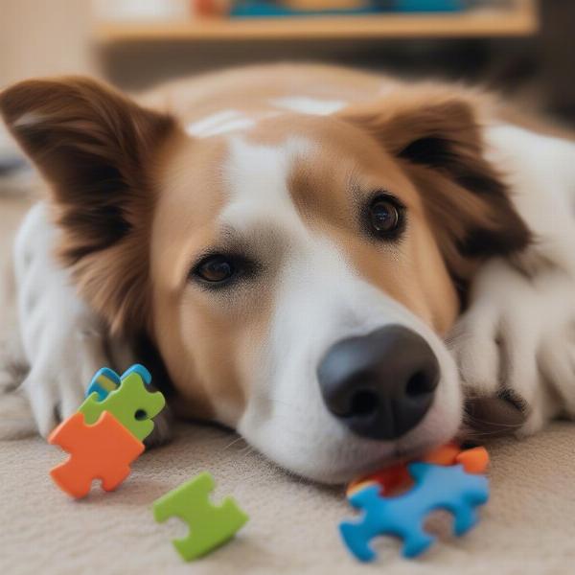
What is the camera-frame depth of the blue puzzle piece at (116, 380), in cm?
38.5
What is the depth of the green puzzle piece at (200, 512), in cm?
30.2
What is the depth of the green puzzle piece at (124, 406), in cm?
36.1
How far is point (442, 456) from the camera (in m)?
0.33
